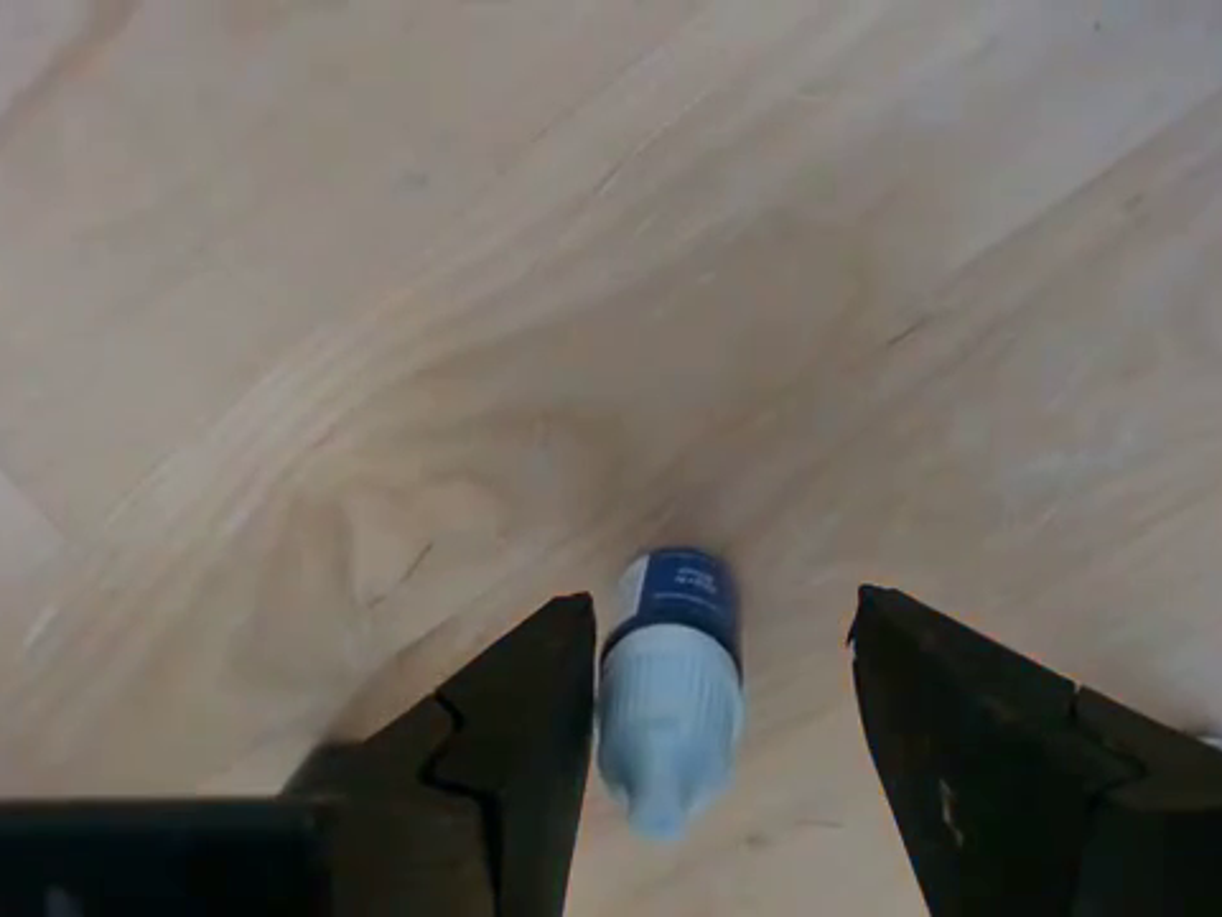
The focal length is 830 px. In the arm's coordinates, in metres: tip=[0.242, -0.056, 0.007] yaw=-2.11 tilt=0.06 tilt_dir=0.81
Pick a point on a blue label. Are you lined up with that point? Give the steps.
Blue label: pixel (686, 589)
Going straight down, the gripper lands at: (717, 610)
Gap right in the picture ≈ -0.004 m
Gap up in the picture ≈ 0.005 m
Picture right, in the arm's axes = (cos(yaw), sin(yaw)) = (cos(-2.11), sin(-2.11)) = (-0.513, -0.858)
Picture up, in the arm's axes = (-sin(yaw), cos(yaw)) = (0.858, -0.513)
Move = gap right · picture right + gap up · picture up = -0.004 · (-0.513, -0.858) + 0.005 · (0.858, -0.513) = (0.006, 0.001) m
Target = tip + move = (0.242, -0.056) + (0.006, 0.001) = (0.248, -0.055) m
Length of the move = √(0.006² + 0.001²) = 0.006 m
Lined up (within 0.02 m)? 0.006 < 0.02, so yes
